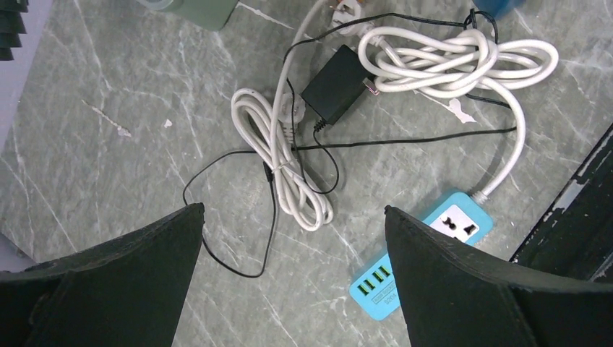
What's the camera depth reading for point (523, 66)? ~0.308 meters
Depth order question: does point (489, 26) come after point (23, 257) going away from the camera? Write 1 for yes and 0 for no. 0
What is the true 3D distance from point (23, 257) to point (453, 277)? ~0.689 meters
Point (500, 252) — depth? ~0.321 meters
What's the distance between point (506, 212) and point (500, 252)? ~0.042 meters
in the picture how much farther away point (506, 212) is than point (453, 277) ~0.238 meters
what depth is point (306, 58) at ~0.365 meters
